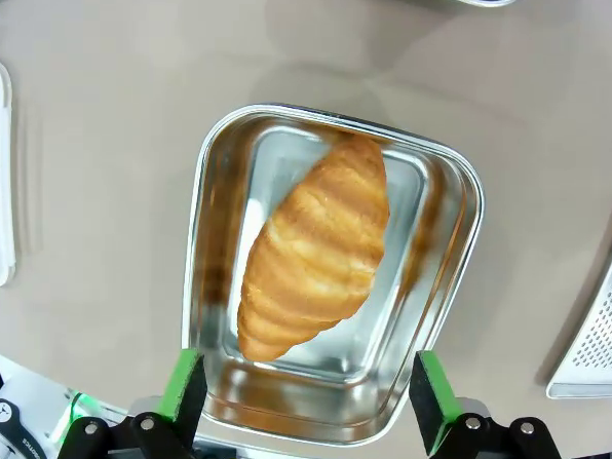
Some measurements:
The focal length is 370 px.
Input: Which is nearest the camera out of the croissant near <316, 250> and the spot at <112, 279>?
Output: The croissant near <316, 250> is the nearer one.
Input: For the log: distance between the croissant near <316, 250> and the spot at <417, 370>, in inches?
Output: Straight line: 3.1 in.
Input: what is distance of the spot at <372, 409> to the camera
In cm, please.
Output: Maybe 21.9 cm.
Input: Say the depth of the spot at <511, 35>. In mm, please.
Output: Close to 169 mm.
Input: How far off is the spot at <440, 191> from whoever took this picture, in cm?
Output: Close to 19.2 cm.
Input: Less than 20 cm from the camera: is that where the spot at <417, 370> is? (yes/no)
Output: yes
